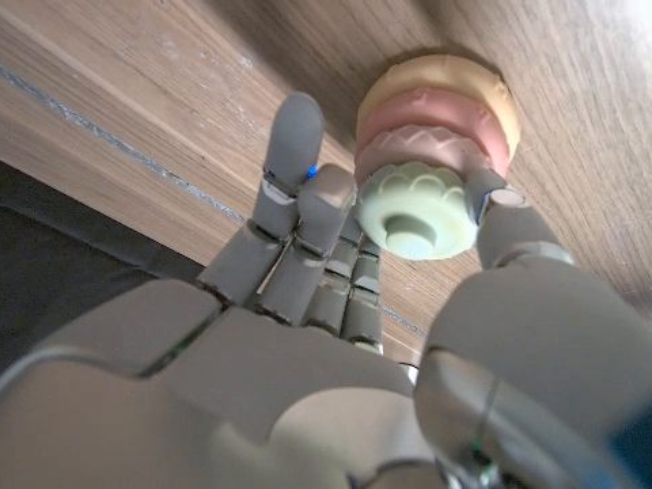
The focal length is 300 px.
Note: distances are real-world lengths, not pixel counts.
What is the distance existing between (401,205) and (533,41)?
90 mm

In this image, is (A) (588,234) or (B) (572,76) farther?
(A) (588,234)

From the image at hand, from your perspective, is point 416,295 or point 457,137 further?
point 416,295

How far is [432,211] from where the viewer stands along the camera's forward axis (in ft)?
0.41

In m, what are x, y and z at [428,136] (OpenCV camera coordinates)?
(0.043, -0.041, 0.125)

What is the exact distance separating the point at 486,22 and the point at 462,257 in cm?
19.5

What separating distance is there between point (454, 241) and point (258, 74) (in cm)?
15.2

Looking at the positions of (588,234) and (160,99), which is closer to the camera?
(588,234)

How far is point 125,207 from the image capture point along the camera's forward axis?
45.6 centimetres

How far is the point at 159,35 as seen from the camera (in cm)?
19.8

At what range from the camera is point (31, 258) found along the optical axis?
1.468 ft

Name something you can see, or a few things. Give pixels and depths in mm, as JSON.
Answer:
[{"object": "pale green disk", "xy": [417, 216], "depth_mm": 131}]

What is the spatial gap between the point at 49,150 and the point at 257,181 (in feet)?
0.90

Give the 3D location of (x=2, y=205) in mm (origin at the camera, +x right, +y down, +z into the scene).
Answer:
(-437, -47, 446)

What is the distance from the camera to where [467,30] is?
13.7 centimetres

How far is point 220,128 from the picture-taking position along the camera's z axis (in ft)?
0.82

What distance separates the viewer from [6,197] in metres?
0.45

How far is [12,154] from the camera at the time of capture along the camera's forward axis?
1.389 ft
